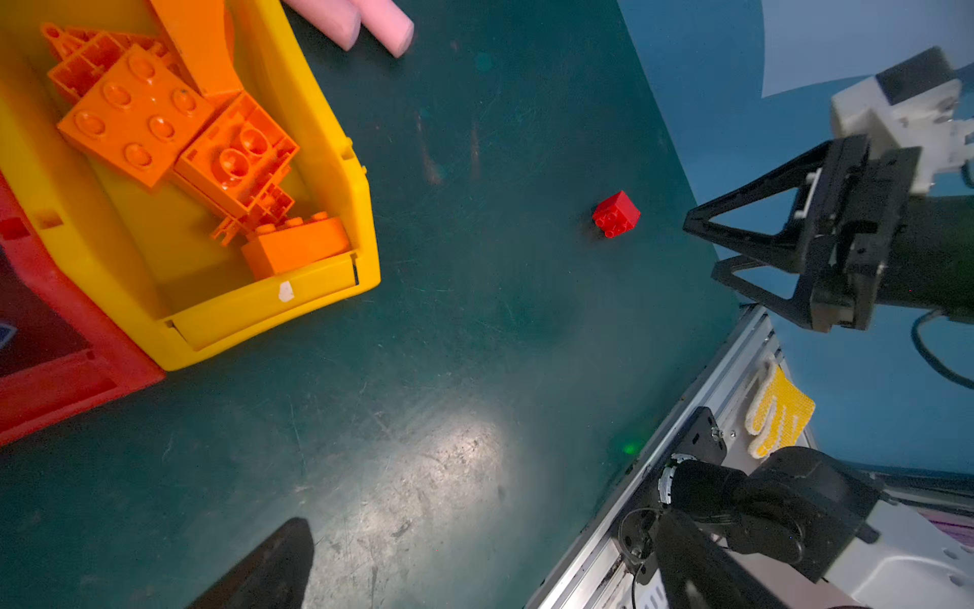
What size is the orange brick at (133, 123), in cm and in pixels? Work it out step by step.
True size ≈ 4.6 cm
Endpoints: (102, 159), (176, 76)
Size in pixels = √((176 - 102)² + (159 - 76)²) = 111 px
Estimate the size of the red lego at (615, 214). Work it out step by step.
True size ≈ 3.8 cm
Endpoints: (604, 200), (628, 230)
Size in pixels = √((628 - 604)² + (230 - 200)²) = 38 px
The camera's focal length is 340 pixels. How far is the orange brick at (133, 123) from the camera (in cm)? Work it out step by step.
Distance = focal length · true size / size in pixels = 340 · 4.6 / 111 = 14.1 cm
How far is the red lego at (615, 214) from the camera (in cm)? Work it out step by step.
Distance = focal length · true size / size in pixels = 340 · 3.8 / 38 = 34.0 cm
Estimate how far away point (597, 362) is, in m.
0.35
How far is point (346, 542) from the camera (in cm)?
22.7
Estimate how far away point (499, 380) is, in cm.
29.1
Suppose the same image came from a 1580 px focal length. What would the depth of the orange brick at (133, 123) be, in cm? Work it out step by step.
Distance = focal length · true size / size in pixels = 1580 · 4.6 / 111 = 65.5 cm
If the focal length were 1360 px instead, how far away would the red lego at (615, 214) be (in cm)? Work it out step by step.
Distance = focal length · true size / size in pixels = 1360 · 3.8 / 38 = 136.0 cm
